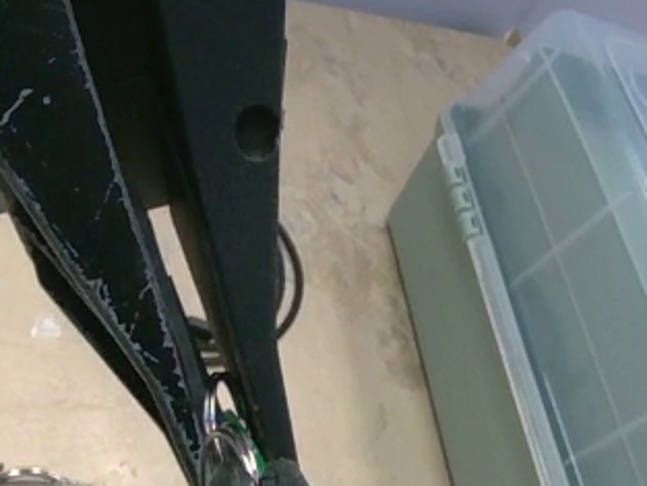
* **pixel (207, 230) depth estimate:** 15.1 cm.
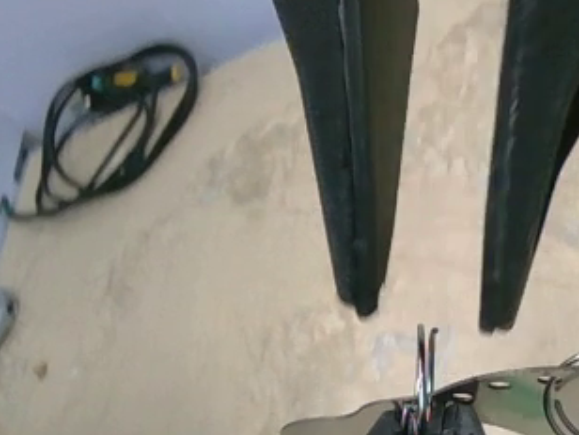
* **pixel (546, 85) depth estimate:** 9.7 cm.
